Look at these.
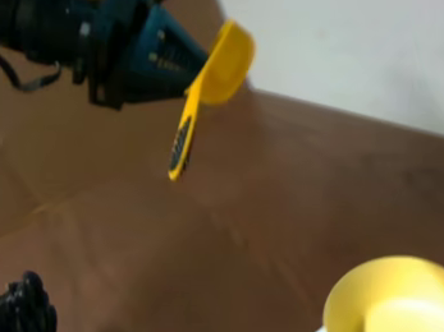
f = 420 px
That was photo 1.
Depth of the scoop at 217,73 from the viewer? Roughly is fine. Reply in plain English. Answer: About 28 centimeters.
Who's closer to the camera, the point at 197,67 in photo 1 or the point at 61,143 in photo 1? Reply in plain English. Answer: The point at 197,67 in photo 1, by the look of it.
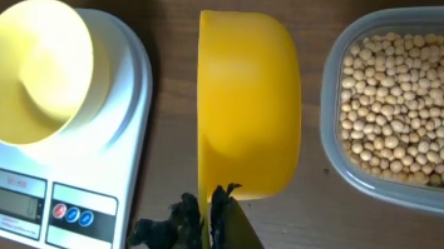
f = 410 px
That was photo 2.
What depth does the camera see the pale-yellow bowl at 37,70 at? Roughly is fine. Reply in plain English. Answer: Around 35 centimeters.
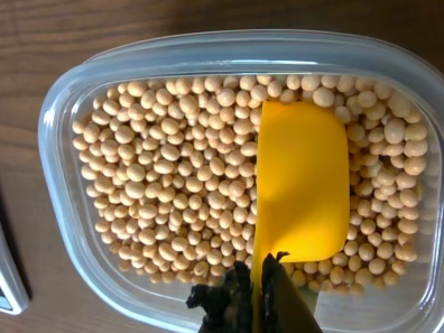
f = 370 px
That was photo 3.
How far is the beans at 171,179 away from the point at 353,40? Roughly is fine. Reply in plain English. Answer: ~9 centimeters
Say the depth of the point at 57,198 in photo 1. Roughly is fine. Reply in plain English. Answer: I'd say 98 centimeters.
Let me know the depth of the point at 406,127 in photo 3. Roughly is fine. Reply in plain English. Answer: Its depth is about 12 centimeters.
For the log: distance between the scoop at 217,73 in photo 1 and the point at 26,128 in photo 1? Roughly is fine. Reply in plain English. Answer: Straight line: 76 centimeters.
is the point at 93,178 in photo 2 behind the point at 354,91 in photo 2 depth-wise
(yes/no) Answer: Yes
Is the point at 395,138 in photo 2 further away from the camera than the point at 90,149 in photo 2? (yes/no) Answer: No
